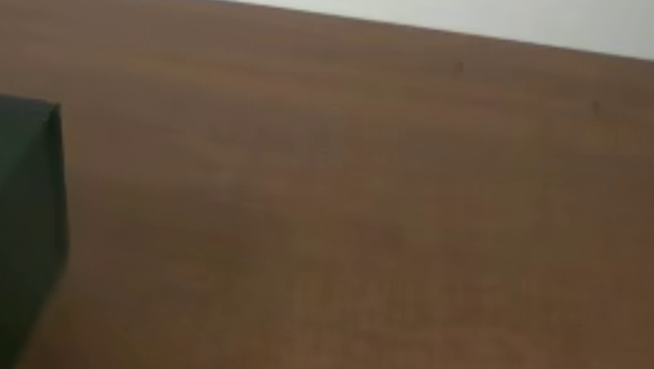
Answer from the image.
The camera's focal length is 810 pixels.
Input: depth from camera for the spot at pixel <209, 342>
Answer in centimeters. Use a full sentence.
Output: From the viewpoint of this photo, the spot at pixel <209, 342> is 33.6 centimetres away.
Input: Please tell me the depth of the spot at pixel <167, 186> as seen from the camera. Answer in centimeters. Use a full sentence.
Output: The spot at pixel <167, 186> has a depth from the camera of 41.7 centimetres.
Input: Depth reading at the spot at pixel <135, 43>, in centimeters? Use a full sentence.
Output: The estimated depth of the spot at pixel <135, 43> from the camera is 54.8 centimetres.
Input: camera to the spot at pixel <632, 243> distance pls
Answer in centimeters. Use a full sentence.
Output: The spot at pixel <632, 243> is at a depth of 42.4 centimetres.
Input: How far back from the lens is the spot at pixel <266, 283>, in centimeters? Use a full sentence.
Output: As far as I can tell, the spot at pixel <266, 283> is 36.9 centimetres from the camera.
